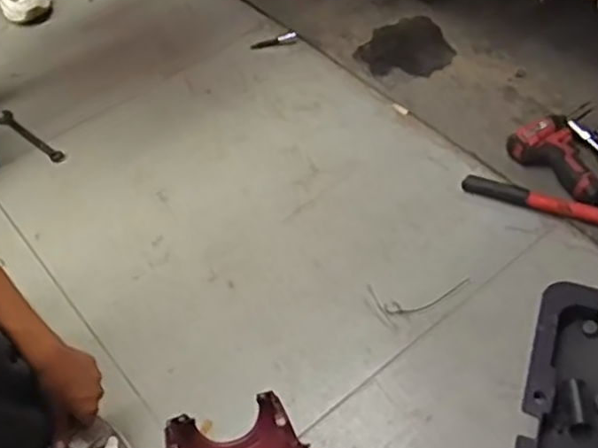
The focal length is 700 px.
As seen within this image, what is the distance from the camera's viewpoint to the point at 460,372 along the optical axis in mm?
1045

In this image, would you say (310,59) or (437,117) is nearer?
(437,117)

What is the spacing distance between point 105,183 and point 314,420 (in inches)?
25.30

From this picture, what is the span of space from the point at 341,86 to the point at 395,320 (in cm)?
58.9

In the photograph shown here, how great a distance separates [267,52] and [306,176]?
39.6cm

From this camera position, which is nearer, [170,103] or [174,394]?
[174,394]

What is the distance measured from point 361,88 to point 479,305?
1.880 ft

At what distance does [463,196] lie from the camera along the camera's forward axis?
1.271 metres

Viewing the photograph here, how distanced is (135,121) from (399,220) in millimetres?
601

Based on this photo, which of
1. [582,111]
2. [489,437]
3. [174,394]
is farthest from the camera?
[582,111]

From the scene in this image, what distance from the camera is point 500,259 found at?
117.8cm

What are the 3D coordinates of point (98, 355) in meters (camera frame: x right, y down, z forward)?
(-0.316, 0.208, 1.103)

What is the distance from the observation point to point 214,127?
143.2cm

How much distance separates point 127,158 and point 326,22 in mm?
594

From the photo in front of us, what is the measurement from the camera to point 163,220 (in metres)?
1.290

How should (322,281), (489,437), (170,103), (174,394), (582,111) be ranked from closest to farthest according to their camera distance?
(489,437) → (174,394) → (322,281) → (582,111) → (170,103)

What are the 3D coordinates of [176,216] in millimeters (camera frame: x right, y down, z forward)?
(-227, -14, 1296)

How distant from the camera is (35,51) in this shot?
167.4 cm

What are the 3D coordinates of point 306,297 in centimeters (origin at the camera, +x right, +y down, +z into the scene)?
(1.3, 12.2, 115.9)

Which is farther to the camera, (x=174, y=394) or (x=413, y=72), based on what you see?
(x=413, y=72)

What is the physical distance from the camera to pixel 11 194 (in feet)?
4.444

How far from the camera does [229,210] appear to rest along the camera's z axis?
1299mm

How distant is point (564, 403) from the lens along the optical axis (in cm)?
89.5
